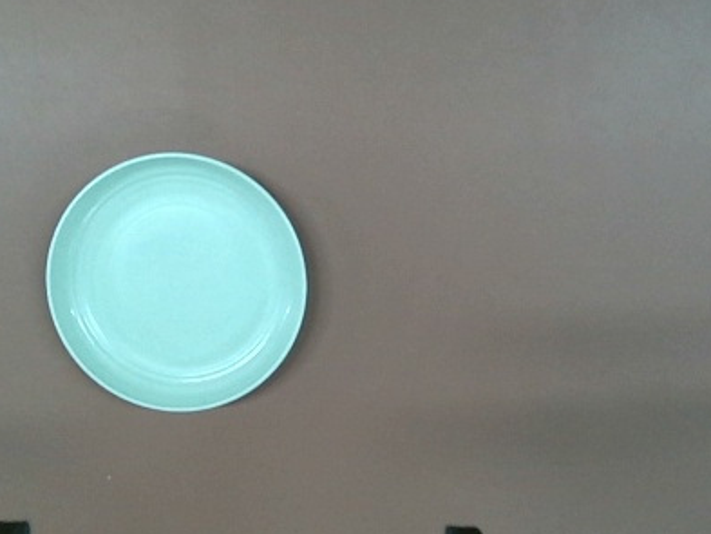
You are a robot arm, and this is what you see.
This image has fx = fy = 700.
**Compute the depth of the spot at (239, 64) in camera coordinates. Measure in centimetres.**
52.8 cm

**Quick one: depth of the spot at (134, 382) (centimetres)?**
54.1 cm

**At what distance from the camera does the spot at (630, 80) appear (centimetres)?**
54.7 cm

